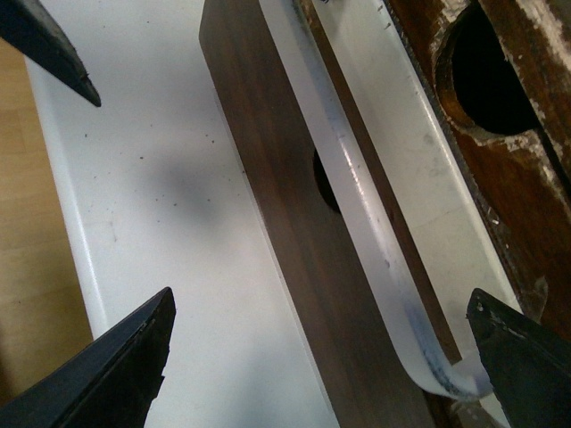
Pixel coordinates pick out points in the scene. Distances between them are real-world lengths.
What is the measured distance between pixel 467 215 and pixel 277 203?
0.450 ft

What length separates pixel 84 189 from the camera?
0.23m

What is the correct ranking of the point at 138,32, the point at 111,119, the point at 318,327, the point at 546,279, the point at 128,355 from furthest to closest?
the point at 138,32 → the point at 111,119 → the point at 318,327 → the point at 546,279 → the point at 128,355

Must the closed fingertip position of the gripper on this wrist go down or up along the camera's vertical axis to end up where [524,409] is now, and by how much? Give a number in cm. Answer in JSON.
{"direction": "down", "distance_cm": 2.1}

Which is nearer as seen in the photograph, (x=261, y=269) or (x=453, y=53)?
(x=453, y=53)

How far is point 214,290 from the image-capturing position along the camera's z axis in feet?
0.80

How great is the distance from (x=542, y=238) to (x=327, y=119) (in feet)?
0.23

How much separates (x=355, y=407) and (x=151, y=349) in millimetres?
164

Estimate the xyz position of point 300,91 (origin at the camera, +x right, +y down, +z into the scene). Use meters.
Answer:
(0.005, -0.042, 0.118)

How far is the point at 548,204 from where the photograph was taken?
0.308ft

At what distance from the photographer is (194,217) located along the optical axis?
253mm

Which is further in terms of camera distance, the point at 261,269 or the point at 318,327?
the point at 261,269

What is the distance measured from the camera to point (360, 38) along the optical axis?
12.1 cm

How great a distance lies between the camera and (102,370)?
69 millimetres

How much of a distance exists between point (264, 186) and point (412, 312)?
160 mm

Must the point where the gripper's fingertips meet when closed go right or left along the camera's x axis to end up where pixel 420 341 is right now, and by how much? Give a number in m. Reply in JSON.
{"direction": "right", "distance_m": 0.030}

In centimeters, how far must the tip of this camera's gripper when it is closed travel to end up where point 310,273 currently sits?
11.8

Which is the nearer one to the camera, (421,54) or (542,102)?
(542,102)

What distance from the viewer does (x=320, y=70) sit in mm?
111

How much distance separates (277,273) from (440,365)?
17.1 cm

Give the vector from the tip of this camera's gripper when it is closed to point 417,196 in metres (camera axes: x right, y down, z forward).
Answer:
(0.037, -0.030, 0.021)

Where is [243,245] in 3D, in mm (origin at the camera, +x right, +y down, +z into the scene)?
(-31, 20, 260)

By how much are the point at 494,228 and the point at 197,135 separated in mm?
221

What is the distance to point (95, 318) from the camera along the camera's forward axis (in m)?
0.22

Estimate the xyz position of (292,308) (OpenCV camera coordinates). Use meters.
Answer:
(0.005, 0.066, 0.259)

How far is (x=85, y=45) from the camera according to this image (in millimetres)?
260

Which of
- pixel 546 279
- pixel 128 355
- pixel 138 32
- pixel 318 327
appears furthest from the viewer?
pixel 138 32
